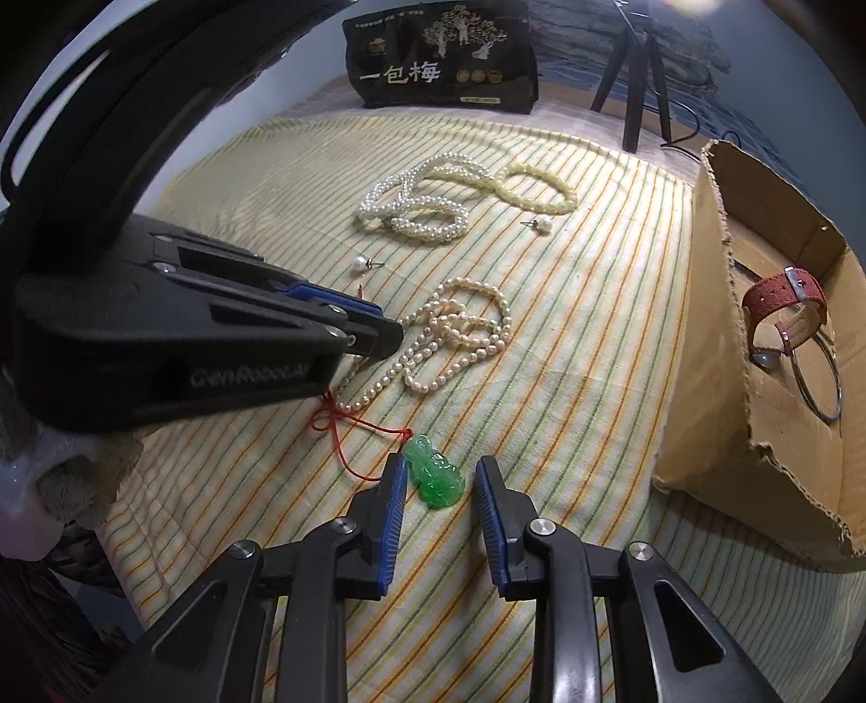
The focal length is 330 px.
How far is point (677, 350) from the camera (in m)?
0.131
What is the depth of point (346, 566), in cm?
6.7
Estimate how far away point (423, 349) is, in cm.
14.8
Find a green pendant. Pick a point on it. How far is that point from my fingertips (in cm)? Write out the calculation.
Where the fingertips would meet: pixel (438, 467), depth ≈ 12.9 cm
Green pendant: pixel (433, 473), depth ≈ 12.3 cm
Ahead = object depth - fingertip depth = 12.3 - 12.9 = -0.6 cm
Right of the fingertips ≈ -0.2 cm
Down from the fingertips ≈ 0.1 cm
Distance = sqrt(ahead^2 + right^2 + down^2) = sqrt((-0.6)^2 + (-0.2)^2 + 0.1^2) = 0.6 cm
